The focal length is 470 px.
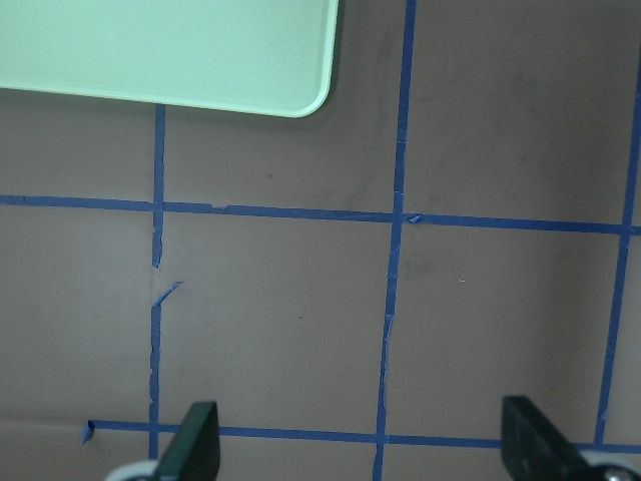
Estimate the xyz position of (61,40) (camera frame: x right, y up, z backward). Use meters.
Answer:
(-0.254, 0.197, -0.452)

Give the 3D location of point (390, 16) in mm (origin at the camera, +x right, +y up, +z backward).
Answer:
(66, 220, -452)

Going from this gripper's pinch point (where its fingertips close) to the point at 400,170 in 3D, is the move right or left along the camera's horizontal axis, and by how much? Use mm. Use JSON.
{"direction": "right", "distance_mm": 66}

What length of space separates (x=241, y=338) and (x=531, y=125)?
365 millimetres

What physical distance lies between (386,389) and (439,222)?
0.184 meters

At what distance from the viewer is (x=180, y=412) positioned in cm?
49.4

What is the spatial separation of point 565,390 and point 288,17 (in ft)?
1.565

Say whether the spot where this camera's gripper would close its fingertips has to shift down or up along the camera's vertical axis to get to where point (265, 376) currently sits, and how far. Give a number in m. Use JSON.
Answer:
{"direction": "down", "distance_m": 0.083}

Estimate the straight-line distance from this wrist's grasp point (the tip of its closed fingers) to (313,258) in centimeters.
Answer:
32.0

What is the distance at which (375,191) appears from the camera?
0.470 meters

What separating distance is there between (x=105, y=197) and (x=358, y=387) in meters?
0.325

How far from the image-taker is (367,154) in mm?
466

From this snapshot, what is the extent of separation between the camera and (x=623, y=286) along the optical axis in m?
0.482

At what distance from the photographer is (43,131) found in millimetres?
462

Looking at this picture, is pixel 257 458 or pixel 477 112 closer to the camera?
pixel 477 112

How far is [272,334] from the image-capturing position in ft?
1.593

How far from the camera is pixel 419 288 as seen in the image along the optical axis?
0.481m

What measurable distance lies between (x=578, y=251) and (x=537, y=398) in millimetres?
162

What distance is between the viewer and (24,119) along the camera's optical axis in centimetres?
46.1

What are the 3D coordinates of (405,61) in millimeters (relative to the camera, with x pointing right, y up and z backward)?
(82, 178, -456)

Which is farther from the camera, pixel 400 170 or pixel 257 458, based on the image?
pixel 257 458

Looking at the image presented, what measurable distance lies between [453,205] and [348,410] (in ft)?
0.791

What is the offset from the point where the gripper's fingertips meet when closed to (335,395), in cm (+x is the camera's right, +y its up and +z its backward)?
(0.2, -10.4, -33.3)

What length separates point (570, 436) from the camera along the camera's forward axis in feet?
1.639
